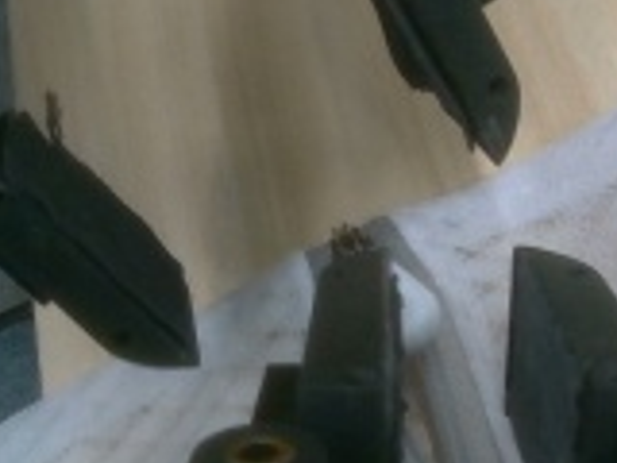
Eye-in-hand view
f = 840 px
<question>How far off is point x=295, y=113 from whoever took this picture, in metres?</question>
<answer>0.158 metres</answer>
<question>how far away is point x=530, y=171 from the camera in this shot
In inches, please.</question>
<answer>5.3 inches</answer>
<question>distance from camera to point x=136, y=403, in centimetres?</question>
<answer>14.6 centimetres</answer>
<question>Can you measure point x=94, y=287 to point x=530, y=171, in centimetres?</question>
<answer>7.0 centimetres</answer>
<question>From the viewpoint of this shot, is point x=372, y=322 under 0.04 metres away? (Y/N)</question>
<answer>N</answer>
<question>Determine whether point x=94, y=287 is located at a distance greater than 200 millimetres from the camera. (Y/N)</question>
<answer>N</answer>
